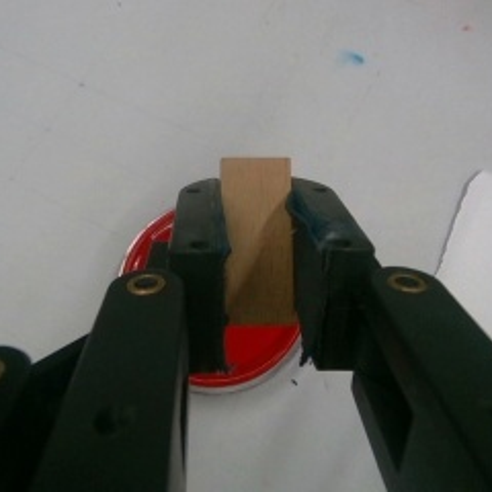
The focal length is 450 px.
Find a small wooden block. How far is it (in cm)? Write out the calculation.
Location: (259, 232)
Edges: (255, 159), (262, 323)
Size in the image = sqrt((262 - 255)^2 + (323 - 159)^2) = 164 px
Actual size ≈ 3.8 cm
Distance = focal length * actual size / size in the image = 450 * 3.8 / 164 = 10.4 cm
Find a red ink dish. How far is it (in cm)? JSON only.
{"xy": [257, 355], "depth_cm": 16.9}
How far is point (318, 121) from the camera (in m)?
0.212
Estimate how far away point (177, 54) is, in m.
0.229
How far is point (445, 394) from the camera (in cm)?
5.5
